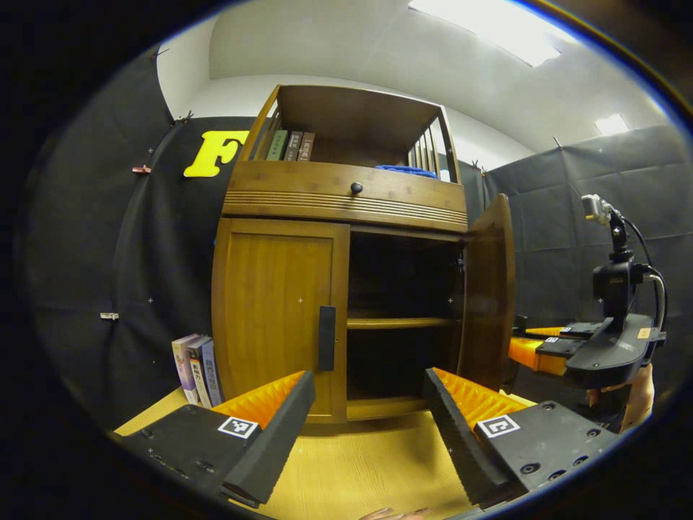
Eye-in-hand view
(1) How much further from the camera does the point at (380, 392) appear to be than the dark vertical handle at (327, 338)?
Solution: Approx. 207 mm.
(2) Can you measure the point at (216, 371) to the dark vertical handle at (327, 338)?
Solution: Approx. 424 mm.
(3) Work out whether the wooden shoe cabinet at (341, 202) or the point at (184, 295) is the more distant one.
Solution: The point at (184, 295).
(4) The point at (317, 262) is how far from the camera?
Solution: Approx. 488 mm.
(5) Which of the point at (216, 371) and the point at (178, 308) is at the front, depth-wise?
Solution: The point at (216, 371).
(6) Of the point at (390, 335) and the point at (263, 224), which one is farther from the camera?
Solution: The point at (390, 335).
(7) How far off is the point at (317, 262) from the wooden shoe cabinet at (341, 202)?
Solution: Approx. 160 mm.
